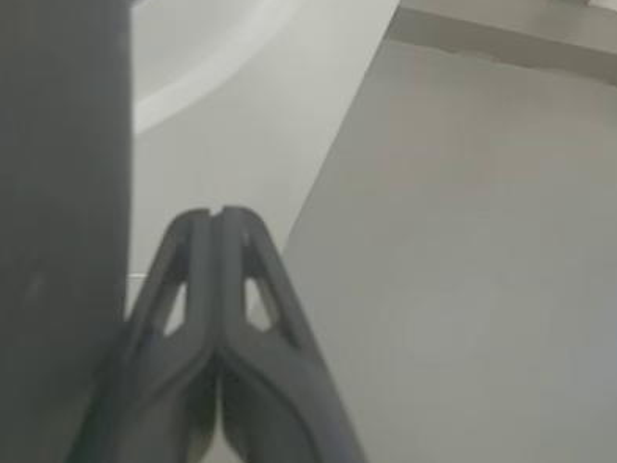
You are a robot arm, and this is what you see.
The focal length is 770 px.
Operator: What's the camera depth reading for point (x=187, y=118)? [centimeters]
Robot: 49.7
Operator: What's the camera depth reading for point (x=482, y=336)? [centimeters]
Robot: 89.4
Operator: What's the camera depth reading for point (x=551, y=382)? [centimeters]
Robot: 88.1
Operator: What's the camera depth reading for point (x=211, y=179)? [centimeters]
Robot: 54.0
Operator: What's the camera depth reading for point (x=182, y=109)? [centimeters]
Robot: 49.1
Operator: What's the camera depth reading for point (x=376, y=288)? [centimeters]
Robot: 88.8
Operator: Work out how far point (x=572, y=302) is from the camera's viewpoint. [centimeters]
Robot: 100.4
